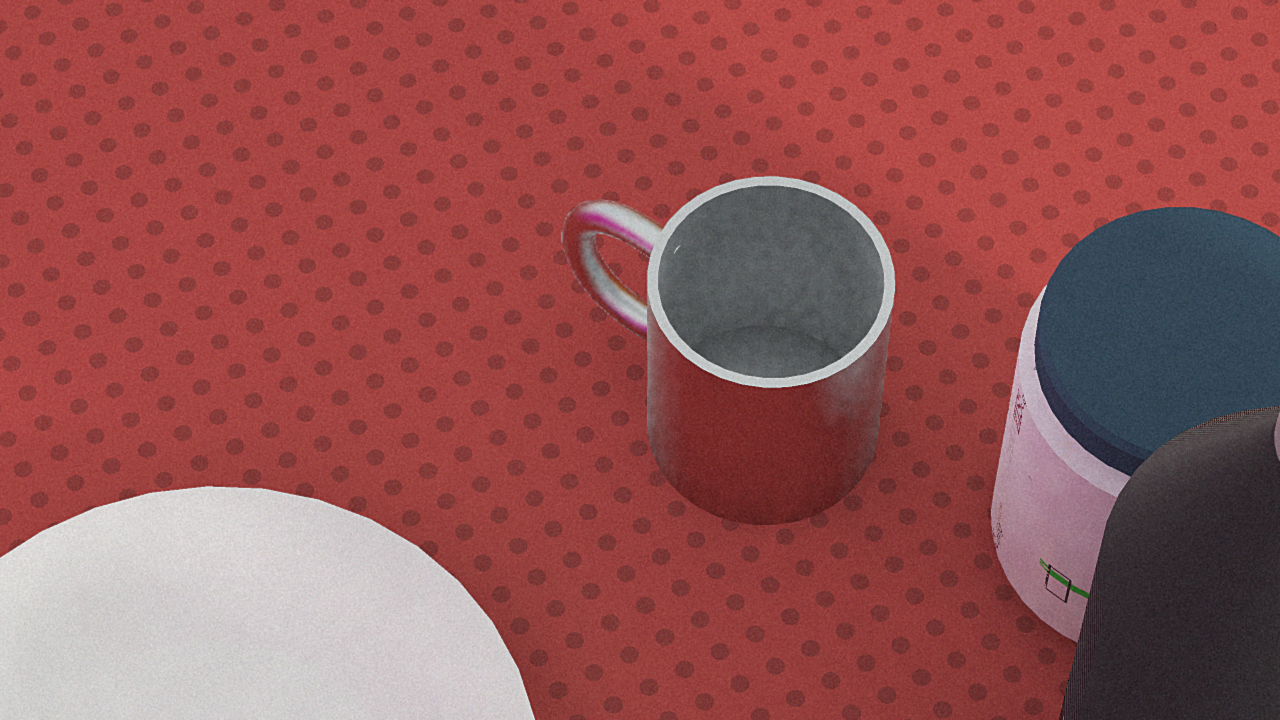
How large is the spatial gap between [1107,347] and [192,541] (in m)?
0.27

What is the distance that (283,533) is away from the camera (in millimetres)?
1032

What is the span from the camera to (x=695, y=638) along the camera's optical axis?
3.396 feet

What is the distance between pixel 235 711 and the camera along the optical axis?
1.02 meters

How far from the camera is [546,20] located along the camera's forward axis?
1147mm

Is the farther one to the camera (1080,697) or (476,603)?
(476,603)

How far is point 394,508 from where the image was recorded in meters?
1.06

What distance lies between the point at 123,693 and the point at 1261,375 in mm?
335

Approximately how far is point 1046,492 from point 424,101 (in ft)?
0.87

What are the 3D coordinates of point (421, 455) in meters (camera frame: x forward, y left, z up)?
(1.066, 0.065, -0.029)

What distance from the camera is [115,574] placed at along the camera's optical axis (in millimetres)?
1030

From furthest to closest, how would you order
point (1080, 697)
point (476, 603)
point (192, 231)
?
1. point (192, 231)
2. point (476, 603)
3. point (1080, 697)

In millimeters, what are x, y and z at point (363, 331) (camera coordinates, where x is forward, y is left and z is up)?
(1088, 84, 9)

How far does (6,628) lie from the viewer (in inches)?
40.12

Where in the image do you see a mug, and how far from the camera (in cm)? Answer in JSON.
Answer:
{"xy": [755, 315], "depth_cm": 107.9}

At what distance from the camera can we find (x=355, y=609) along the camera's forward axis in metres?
1.03

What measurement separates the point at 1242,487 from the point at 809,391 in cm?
25.8

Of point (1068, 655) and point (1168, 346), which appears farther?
point (1068, 655)
